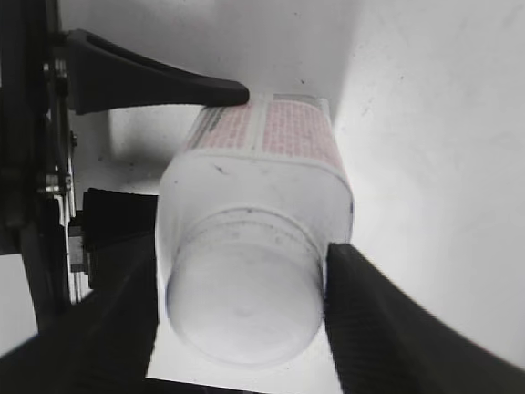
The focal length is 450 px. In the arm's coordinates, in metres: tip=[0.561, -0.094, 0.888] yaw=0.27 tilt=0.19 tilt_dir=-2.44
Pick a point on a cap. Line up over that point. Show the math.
Cap: pixel (244, 302)
Where the gripper would land: (242, 278)
Offset right in the picture ~ 0.003 m
Offset up in the picture ~ 0.007 m (measured parallel to the ground, though from here the point appears below the landing spot)
Picture right, in the arm's axes = (cos(yaw), sin(yaw)) = (cos(0.27), sin(0.27)) = (0.964, 0.267)
Picture up, in the arm's axes = (-sin(yaw), cos(yaw)) = (-0.267, 0.964)
Move = offset right * picture right + offset up * picture up = 0.003 * (0.964, 0.267) + 0.007 * (-0.267, 0.964) = (0.001, 0.008) m
Target = tip + move = (0.561, -0.094) + (0.001, 0.008) = (0.562, -0.086) m
Distance to move = sqrt(0.001**2 + 0.008**2) = 0.008 m
Lined up before moving (within 0.02 m)? 0.008 < 0.02, so yes
